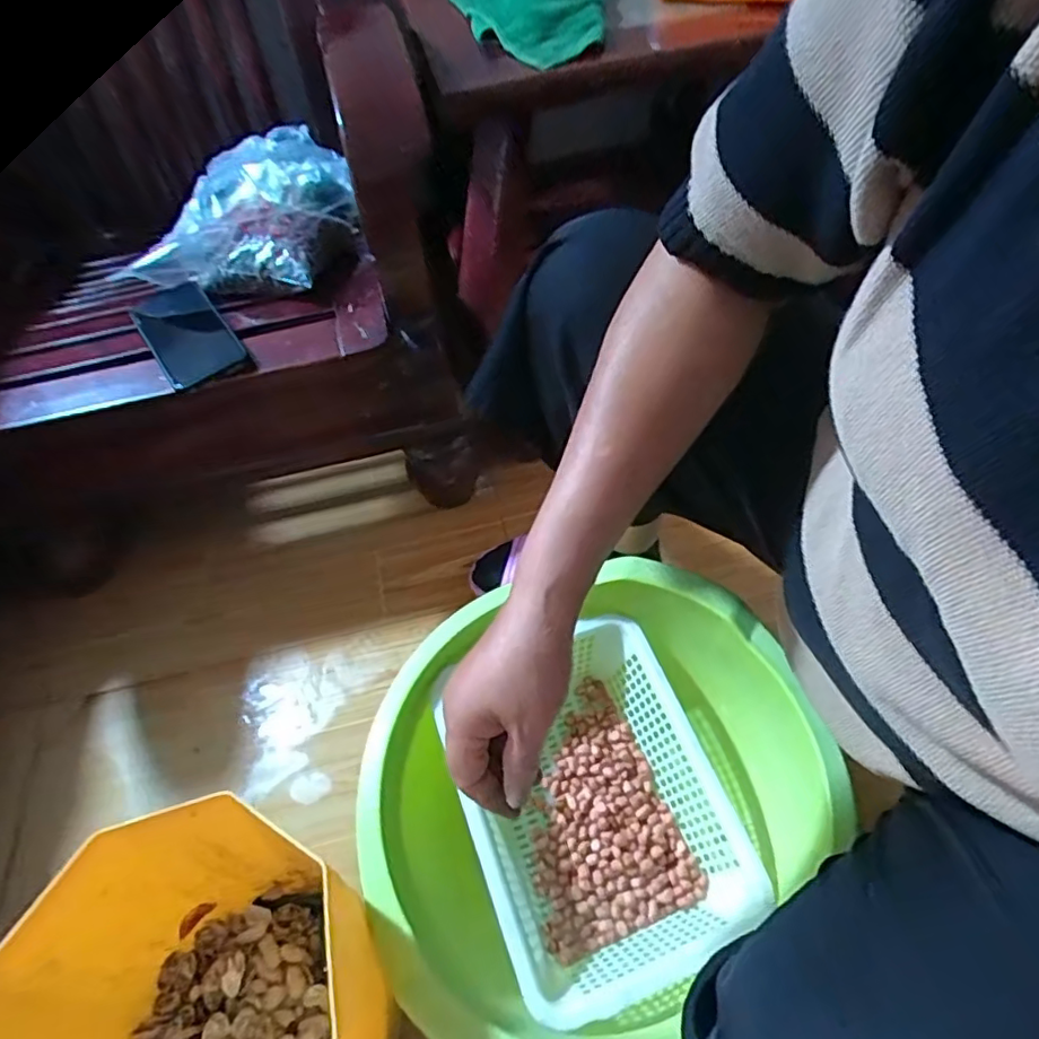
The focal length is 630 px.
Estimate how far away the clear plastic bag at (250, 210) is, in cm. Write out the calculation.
Opposite edges: (145, 252), (356, 252)
True size ≈ 27.2 cm
Apparent size = 356 − 145 = 211 px
Depth = focal length × true size / apparent size = 630 × 27.2 / 211 = 81.2 cm
